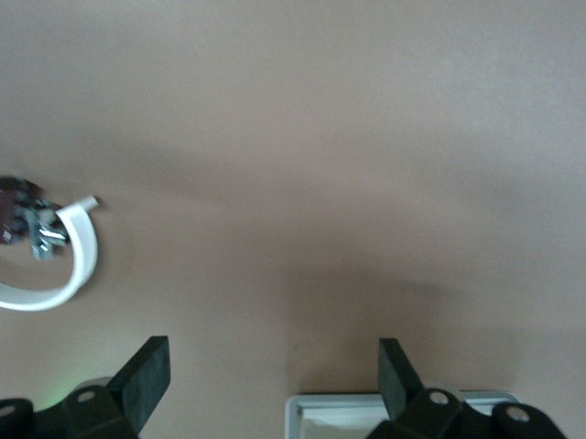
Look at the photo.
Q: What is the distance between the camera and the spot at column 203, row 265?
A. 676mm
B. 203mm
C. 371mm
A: C
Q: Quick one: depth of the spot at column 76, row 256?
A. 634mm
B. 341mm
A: B
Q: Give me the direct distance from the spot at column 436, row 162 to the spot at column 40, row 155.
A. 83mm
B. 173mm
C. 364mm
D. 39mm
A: C
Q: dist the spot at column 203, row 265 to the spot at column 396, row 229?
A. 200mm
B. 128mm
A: A
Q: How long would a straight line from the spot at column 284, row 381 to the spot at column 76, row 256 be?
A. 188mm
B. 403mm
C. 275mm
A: C
